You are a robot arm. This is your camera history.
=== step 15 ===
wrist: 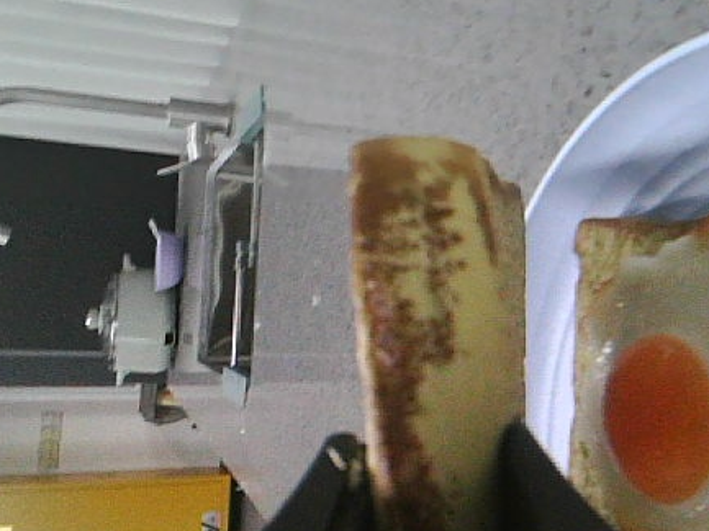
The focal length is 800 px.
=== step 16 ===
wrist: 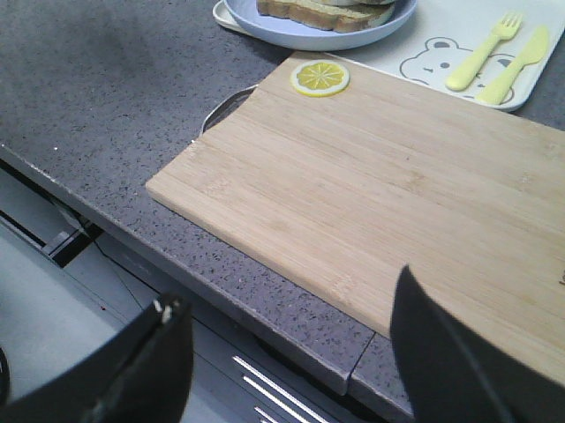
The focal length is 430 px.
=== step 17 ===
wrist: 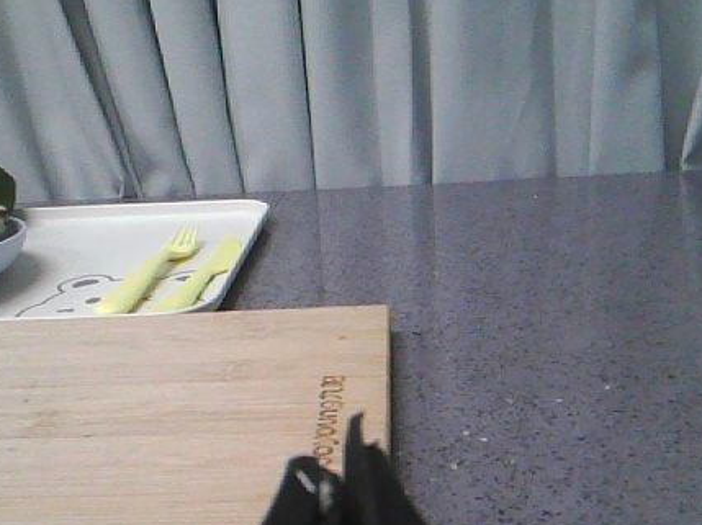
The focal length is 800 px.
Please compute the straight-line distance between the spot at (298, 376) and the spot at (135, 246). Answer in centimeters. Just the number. 31.1
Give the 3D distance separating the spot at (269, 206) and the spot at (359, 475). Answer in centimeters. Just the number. 57.9
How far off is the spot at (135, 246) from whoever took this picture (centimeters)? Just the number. 62.2
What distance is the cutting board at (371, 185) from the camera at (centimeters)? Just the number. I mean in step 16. 34.9
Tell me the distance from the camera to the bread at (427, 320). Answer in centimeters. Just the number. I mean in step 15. 9.5
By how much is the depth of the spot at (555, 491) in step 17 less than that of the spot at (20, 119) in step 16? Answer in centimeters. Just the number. 16.0
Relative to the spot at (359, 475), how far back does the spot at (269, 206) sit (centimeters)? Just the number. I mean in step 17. 57.0
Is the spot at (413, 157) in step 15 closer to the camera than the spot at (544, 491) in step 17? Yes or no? Yes
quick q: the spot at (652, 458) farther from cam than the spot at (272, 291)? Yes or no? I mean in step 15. No
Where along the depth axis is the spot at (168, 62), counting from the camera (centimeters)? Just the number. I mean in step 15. 131.6
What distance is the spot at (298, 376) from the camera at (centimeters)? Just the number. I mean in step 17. 35.5
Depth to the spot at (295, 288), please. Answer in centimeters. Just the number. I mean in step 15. 70.0
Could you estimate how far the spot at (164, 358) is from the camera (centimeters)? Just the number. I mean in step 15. 167.8
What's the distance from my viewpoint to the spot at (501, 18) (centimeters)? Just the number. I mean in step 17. 71.6
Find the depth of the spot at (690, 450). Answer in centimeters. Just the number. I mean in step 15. 17.2
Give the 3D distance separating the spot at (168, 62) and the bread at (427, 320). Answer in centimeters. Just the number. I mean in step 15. 130.1
